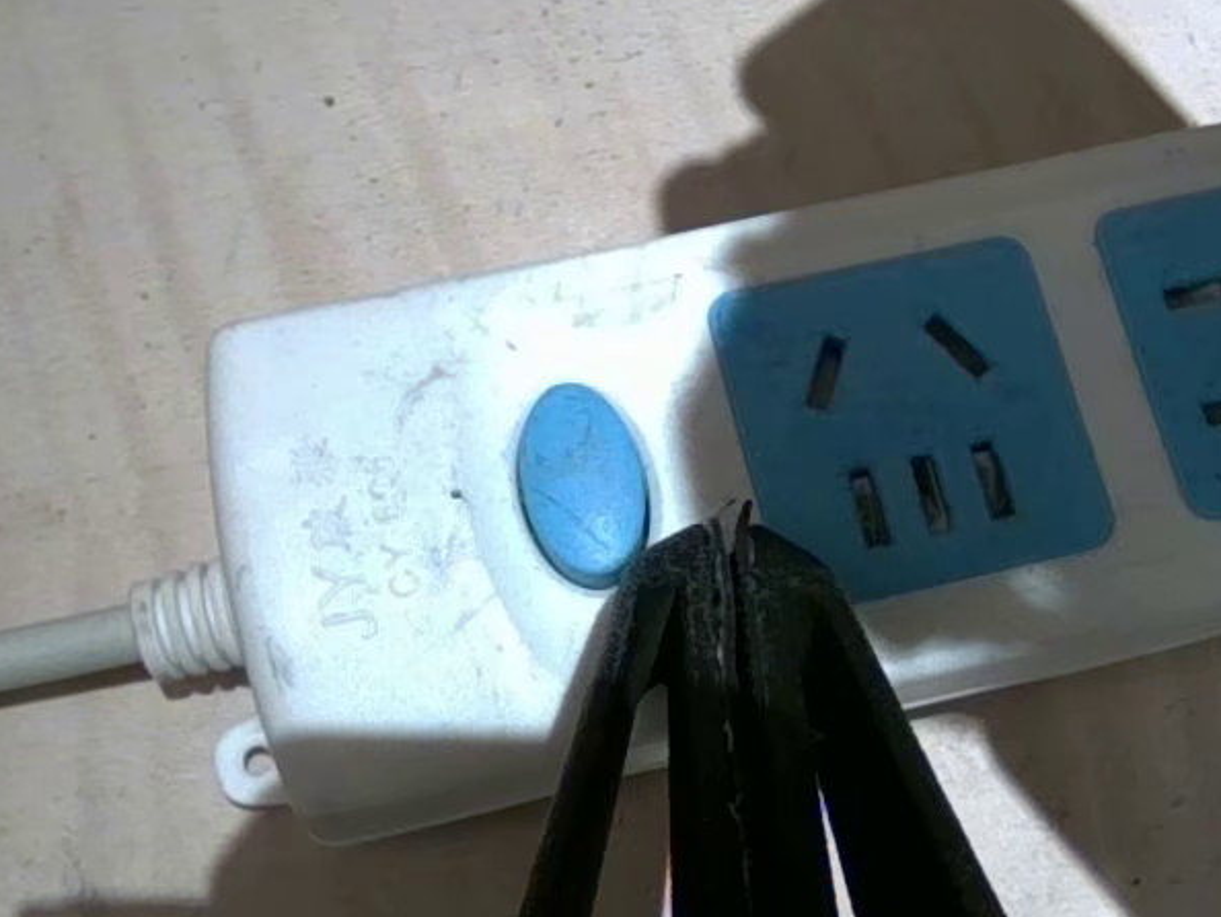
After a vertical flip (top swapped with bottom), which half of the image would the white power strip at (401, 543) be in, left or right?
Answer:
left
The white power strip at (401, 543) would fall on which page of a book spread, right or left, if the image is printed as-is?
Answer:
left
